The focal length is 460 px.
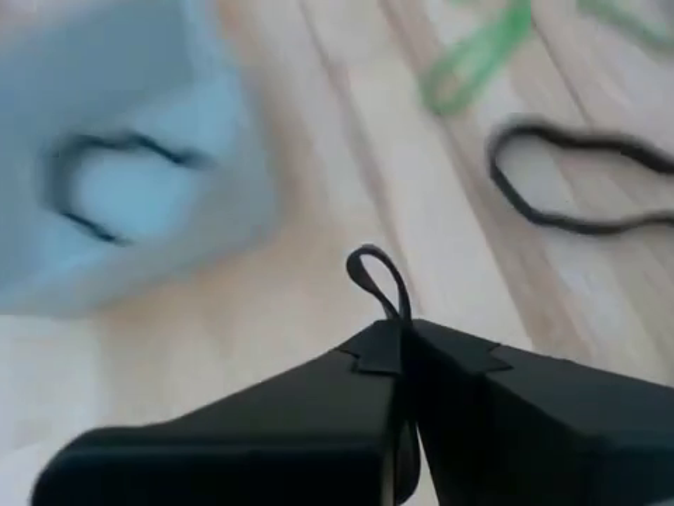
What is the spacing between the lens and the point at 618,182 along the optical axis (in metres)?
0.21

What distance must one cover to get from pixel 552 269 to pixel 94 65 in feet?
0.92

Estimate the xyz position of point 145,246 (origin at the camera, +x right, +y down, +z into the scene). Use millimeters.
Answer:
(-93, -3, 223)

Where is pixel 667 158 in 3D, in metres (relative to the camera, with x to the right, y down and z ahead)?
(0.157, -0.045, 0.208)

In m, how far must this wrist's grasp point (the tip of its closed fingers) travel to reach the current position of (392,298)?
0.12

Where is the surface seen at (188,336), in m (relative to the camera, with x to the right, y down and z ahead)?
(-0.084, 0.047, 0.260)

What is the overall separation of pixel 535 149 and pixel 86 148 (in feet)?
0.95

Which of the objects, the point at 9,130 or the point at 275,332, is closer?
the point at 275,332

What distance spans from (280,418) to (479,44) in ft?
0.87

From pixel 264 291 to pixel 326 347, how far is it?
48mm

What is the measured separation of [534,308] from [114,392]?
23.4 centimetres

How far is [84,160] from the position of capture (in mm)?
317

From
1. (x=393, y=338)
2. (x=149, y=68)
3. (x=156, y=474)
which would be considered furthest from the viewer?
(x=149, y=68)

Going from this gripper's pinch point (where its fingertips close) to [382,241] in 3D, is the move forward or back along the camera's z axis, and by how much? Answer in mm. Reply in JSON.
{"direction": "forward", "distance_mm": 132}

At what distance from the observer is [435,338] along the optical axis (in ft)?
0.28

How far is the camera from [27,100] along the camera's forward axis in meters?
0.28

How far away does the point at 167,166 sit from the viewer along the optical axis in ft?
0.97

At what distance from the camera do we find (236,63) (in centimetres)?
30.6

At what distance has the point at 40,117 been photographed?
0.30 m

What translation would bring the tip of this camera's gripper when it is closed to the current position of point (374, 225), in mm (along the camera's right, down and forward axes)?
(6, -35, 136)

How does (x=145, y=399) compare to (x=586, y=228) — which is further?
(x=145, y=399)

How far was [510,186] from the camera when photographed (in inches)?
8.76

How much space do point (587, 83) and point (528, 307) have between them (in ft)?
0.40

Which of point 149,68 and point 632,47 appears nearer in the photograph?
point 632,47

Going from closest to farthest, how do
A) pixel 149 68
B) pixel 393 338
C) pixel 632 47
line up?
1. pixel 393 338
2. pixel 632 47
3. pixel 149 68

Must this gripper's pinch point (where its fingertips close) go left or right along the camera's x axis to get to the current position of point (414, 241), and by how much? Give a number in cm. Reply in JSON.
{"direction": "right", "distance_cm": 2.6}

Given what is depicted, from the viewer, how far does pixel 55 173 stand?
322 mm
